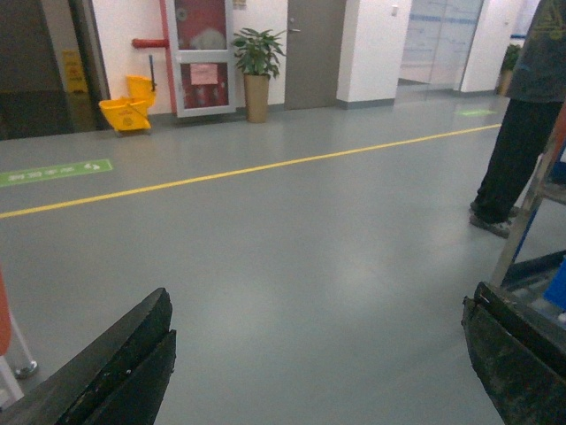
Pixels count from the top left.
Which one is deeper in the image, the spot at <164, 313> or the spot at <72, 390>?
Of the spot at <72, 390> and the spot at <164, 313>, the one sitting further away is the spot at <164, 313>.
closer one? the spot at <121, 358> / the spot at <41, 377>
In the comparison between the spot at <121, 358> and the spot at <41, 377>, the closer to the camera is the spot at <121, 358>.
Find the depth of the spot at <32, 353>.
Measured from the camera, the spot at <32, 353> is 123.6 cm away.
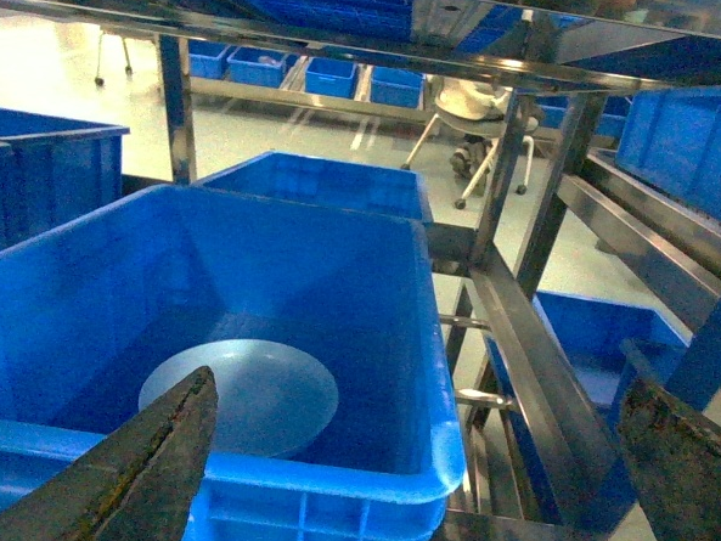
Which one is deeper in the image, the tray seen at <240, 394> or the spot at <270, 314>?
Of the spot at <270, 314> and the tray seen at <240, 394>, the one sitting further away is the spot at <270, 314>.
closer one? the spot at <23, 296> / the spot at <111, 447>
In the comparison between the spot at <23, 296> and the spot at <111, 447>, the closer to the camera is the spot at <111, 447>.
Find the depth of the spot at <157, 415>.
Measured from the camera, the spot at <157, 415> is 8.3 cm away.
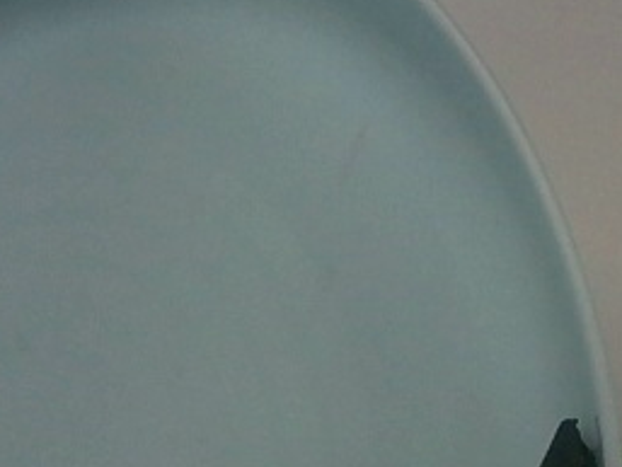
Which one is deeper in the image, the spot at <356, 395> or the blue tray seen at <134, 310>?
Of the blue tray seen at <134, 310> and the spot at <356, 395>, the one sitting further away is the blue tray seen at <134, 310>.
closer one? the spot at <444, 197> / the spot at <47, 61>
In the comparison between the spot at <444, 197> and the spot at <47, 61>, the closer to the camera is the spot at <444, 197>.
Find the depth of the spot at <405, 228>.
Measured from the camera, the spot at <405, 228> is 11.9 cm away.
